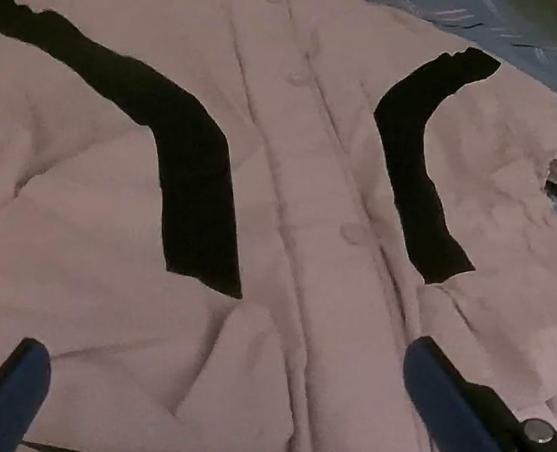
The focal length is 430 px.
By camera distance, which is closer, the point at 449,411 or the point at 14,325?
the point at 449,411

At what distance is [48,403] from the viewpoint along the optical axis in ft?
0.416

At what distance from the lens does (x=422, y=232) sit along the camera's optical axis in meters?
0.267

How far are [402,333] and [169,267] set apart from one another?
0.127m

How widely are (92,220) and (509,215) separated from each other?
0.284 m

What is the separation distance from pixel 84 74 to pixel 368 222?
0.719 ft

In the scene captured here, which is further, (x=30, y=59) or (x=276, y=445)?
(x=30, y=59)

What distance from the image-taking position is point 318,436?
17.7 cm

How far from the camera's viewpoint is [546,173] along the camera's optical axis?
0.344 metres

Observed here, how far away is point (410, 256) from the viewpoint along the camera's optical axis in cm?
25.2

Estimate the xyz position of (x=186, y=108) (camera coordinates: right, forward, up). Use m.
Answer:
(-0.061, 0.278, 0.079)

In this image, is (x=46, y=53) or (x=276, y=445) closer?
(x=276, y=445)

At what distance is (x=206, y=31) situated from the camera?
342mm

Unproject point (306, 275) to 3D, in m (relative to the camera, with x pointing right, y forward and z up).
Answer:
(0.015, 0.226, -0.026)

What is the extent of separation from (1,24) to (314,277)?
30.2 cm

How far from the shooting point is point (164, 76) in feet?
0.963

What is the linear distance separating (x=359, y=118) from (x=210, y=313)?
0.671 feet

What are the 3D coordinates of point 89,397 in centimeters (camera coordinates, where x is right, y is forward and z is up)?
(-6.6, 13.4, -6.2)

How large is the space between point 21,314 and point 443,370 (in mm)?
142

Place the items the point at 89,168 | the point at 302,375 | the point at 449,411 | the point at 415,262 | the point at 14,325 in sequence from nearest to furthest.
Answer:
the point at 449,411, the point at 14,325, the point at 302,375, the point at 89,168, the point at 415,262

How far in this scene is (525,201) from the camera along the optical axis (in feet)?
0.998

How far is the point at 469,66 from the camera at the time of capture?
420 millimetres

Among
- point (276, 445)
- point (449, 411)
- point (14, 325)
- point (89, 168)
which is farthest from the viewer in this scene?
point (89, 168)
